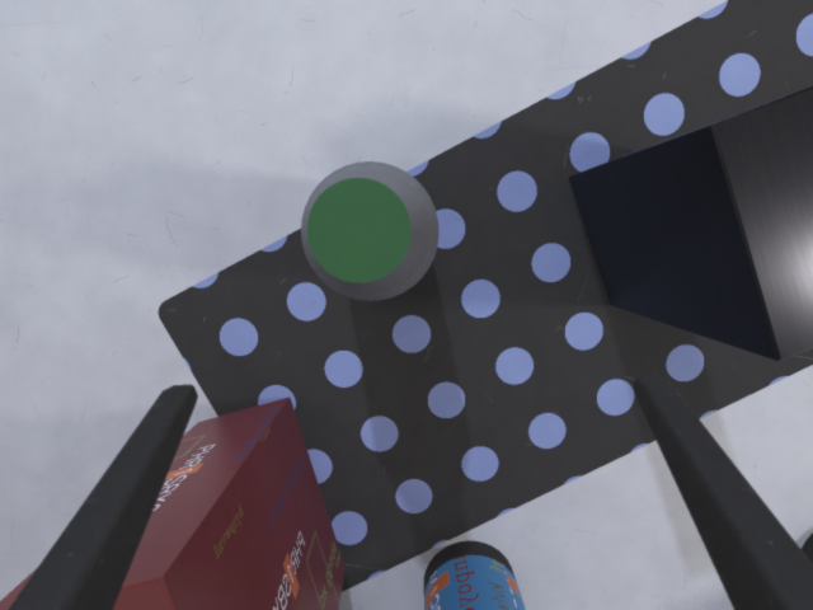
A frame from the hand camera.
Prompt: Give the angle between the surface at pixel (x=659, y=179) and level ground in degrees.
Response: 90

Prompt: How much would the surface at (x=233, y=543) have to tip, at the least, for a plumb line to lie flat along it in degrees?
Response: 0

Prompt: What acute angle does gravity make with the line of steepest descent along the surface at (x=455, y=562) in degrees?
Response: 1

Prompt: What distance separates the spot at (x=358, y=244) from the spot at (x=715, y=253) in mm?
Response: 131

